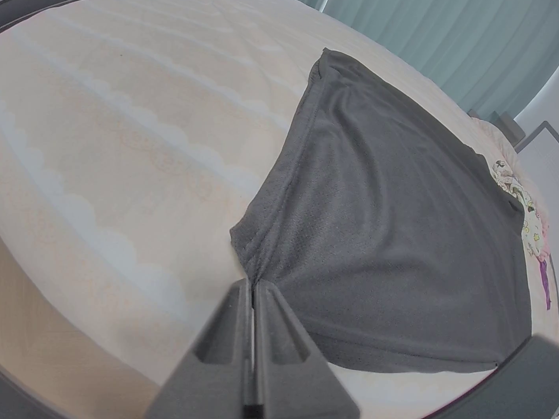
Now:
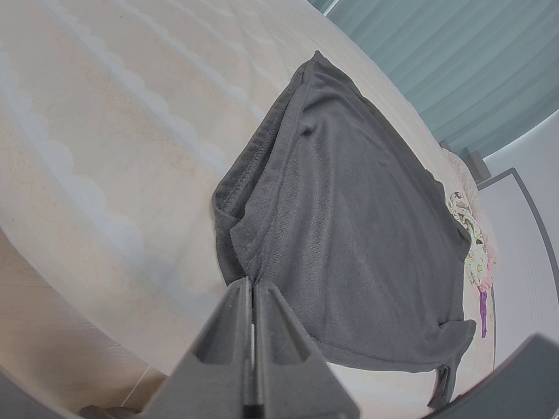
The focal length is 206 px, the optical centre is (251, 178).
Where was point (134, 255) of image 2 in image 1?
[175, 308]
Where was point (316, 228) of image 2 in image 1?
[372, 238]
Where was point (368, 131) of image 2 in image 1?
[399, 118]
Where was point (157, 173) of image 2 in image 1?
[187, 211]
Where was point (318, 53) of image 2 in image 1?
[326, 49]
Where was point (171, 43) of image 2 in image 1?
[177, 71]
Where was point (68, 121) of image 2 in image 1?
[83, 171]
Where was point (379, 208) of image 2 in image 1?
[430, 199]
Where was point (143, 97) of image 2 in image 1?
[158, 131]
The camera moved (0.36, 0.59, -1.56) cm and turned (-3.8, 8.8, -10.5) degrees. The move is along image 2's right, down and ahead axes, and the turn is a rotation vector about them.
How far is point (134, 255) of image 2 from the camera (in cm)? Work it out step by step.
Same point in image 1: (175, 308)
Lens distortion: too large to triangulate
Depth ≈ 9.3 cm
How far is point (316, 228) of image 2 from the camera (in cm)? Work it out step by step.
Same point in image 1: (372, 238)
Lens distortion: too large to triangulate
Depth ≈ 15.4 cm
